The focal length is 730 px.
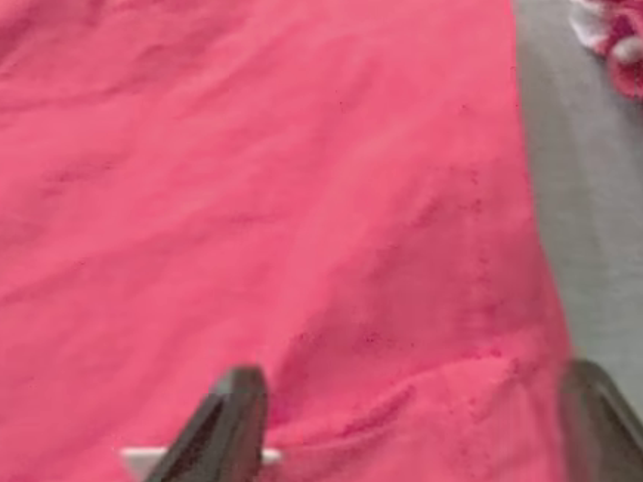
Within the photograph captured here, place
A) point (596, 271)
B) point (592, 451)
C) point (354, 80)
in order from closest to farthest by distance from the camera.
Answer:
1. point (592, 451)
2. point (596, 271)
3. point (354, 80)

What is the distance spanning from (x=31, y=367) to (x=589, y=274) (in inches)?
5.48

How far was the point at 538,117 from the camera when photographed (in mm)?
215

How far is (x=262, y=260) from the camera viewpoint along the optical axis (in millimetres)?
186

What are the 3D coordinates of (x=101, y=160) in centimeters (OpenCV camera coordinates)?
(-6.0, -2.2, 21.0)

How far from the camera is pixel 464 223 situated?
0.17 metres

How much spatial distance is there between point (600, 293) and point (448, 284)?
0.144ft

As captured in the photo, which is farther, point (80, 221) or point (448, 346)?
point (80, 221)

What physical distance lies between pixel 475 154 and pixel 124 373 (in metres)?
0.10

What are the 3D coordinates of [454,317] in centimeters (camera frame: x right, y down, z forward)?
(3.0, 1.7, 16.4)

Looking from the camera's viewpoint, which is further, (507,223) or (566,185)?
(566,185)

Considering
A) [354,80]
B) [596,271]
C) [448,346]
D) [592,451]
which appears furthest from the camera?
[354,80]

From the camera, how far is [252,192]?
0.644 feet

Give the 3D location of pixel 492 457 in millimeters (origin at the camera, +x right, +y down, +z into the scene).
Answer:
(36, 45, 148)

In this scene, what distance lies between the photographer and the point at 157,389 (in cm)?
17.4

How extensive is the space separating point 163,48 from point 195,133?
0.116 ft

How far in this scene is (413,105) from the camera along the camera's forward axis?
190 millimetres

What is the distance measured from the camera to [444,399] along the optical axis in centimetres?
15.7

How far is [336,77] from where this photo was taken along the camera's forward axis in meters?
0.21

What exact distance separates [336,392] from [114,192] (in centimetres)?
8.5

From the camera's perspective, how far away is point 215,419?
95 millimetres

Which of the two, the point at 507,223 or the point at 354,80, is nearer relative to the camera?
the point at 507,223

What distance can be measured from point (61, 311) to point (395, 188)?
0.09 meters
